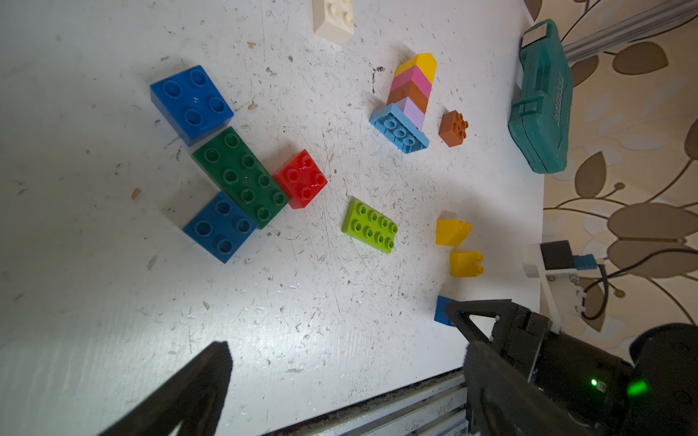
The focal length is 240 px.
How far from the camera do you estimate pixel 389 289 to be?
0.890ft

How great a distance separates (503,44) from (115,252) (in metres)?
0.639

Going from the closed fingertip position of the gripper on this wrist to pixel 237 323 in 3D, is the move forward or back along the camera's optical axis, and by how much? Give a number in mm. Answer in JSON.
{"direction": "forward", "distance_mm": 80}

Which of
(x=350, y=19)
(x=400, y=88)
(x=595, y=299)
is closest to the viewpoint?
(x=350, y=19)

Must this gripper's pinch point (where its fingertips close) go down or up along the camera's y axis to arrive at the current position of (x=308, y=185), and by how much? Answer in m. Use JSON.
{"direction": "up", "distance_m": 0.074}

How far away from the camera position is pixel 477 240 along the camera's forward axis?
395 mm

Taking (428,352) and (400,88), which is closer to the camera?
(400,88)

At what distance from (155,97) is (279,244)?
11.5 cm

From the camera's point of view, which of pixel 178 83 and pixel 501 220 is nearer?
pixel 178 83

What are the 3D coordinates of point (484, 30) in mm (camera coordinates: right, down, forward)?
(236, -303, 418)

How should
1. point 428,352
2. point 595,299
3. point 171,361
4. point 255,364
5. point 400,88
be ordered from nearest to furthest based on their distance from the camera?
1. point 171,361
2. point 255,364
3. point 400,88
4. point 428,352
5. point 595,299

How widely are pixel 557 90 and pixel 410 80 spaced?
1.492 ft

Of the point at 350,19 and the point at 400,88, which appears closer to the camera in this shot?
the point at 350,19

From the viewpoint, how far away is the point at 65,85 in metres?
0.126

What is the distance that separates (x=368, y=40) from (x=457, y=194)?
22.5 cm

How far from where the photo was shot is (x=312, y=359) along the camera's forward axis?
0.212m

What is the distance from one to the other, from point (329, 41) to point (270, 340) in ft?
0.822

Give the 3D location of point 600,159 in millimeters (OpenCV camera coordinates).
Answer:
(621, -135, 595)

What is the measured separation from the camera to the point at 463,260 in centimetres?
33.3

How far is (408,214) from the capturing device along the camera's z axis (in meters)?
0.291

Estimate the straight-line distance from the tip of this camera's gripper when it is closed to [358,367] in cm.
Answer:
17.3

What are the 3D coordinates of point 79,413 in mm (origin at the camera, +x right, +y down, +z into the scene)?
(-142, 97, 128)

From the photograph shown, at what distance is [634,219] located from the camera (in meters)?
0.540

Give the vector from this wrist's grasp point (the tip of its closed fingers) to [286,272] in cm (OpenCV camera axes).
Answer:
(-5.0, -0.9, 10.2)

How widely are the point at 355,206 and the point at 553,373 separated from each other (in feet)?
0.759

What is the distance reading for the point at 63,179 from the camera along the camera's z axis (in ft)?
0.412

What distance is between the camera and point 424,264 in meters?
0.309
